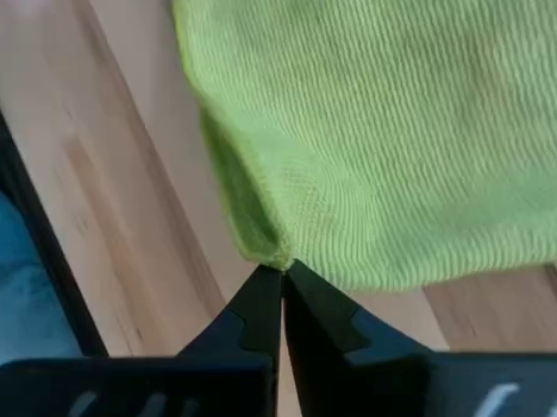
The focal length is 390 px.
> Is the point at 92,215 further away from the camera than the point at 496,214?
Yes.
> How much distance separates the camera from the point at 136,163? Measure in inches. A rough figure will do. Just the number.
8
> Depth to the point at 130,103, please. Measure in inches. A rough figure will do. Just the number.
7
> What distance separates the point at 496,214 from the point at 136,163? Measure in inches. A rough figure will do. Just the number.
6
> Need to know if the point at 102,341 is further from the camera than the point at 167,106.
Yes.
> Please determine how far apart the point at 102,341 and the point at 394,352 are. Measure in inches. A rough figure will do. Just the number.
8
